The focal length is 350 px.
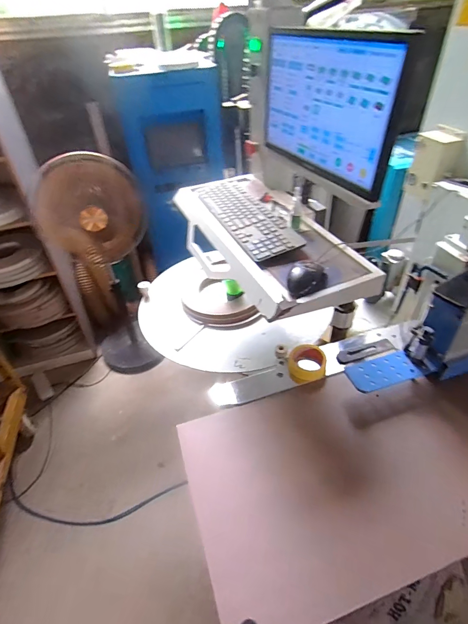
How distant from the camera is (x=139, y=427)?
177.4 centimetres

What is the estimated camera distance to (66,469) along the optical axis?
1.67 meters

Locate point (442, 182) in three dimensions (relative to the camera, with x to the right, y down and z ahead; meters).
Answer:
(0.657, -0.407, 1.094)

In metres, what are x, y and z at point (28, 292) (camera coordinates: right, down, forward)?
(-1.066, -0.099, 1.806)

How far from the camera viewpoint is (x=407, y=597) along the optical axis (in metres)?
1.09

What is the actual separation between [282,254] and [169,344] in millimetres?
497

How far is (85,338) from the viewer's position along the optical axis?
217.4cm

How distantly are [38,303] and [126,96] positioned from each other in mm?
1114

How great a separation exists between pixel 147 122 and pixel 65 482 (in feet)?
5.49

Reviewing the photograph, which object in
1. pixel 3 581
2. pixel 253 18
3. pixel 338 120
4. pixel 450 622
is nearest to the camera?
pixel 338 120

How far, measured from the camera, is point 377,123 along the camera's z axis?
61.7 centimetres

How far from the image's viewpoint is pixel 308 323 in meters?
1.08

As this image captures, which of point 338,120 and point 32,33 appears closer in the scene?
point 338,120

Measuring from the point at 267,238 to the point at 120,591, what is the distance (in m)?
1.51

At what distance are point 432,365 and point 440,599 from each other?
2.683ft

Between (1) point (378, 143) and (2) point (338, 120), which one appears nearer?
(1) point (378, 143)

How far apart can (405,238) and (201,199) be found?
0.80 metres

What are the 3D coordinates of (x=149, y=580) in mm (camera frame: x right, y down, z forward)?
(-343, 1090, 1413)

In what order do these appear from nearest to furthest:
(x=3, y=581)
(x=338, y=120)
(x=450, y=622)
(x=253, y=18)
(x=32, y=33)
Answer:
(x=338, y=120) → (x=253, y=18) → (x=450, y=622) → (x=3, y=581) → (x=32, y=33)

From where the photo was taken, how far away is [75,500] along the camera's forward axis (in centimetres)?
156.9

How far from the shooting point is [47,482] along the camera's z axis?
5.432 feet

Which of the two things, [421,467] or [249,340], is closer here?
[421,467]

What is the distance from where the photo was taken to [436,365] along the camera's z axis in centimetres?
79.6
